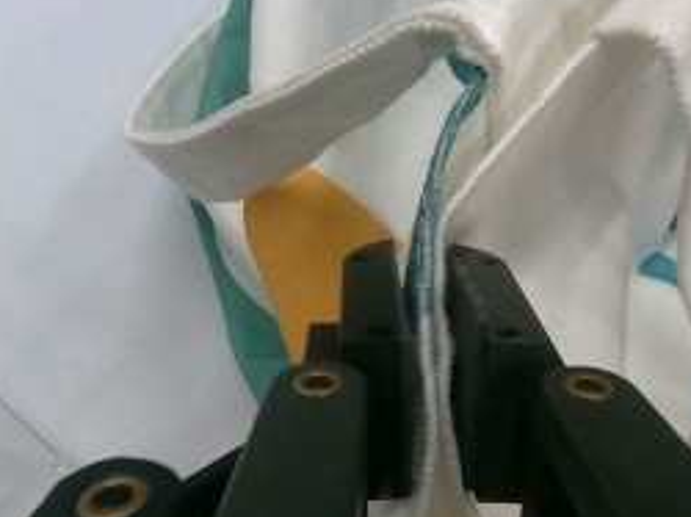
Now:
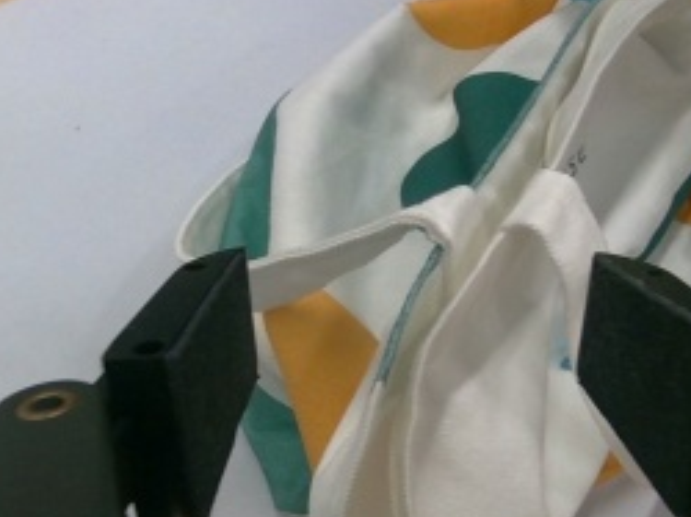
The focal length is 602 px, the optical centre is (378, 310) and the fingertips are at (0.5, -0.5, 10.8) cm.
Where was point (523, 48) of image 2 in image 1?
out of view
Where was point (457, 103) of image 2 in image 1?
out of view
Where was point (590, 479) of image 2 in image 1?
out of view
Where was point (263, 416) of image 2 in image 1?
[258, 339]
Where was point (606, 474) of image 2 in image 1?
out of view
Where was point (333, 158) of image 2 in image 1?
out of view
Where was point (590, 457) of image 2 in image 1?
out of view
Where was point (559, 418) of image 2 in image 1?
[643, 333]
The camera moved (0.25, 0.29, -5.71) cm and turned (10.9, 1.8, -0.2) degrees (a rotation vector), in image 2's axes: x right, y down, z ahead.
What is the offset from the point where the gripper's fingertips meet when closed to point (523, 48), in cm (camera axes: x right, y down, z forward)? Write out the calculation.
In image 1: out of view, so can't triangulate
Estimated depth: about 29.5 cm
Right of the camera = (x - centre x) * depth / focal length = (523 - 378) * 29.5 / 602 = 7.1 cm
Down from the camera = (y - centre y) * depth / focal length = (48 - 310) * 29.5 / 602 = -12.8 cm
Offset = (right, down, depth) - fingertips = (7.1, -12.8, 29.5) - (0.5, -0.5, 10.8) = (6.6, -12.3, 18.7) cm
Between the fingers? no
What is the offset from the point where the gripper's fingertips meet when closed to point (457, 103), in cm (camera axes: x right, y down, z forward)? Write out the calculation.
In image 1: out of view, so can't triangulate
Estimated depth: about 29.7 cm
Right of the camera = (x - centre x) * depth / focal length = (457 - 378) * 29.7 / 602 = 3.9 cm
Down from the camera = (y - centre y) * depth / focal length = (103 - 310) * 29.7 / 602 = -10.2 cm
Offset = (right, down, depth) - fingertips = (3.9, -10.2, 29.7) - (0.5, -0.5, 10.8) = (3.4, -9.7, 18.9) cm
Between the fingers? no
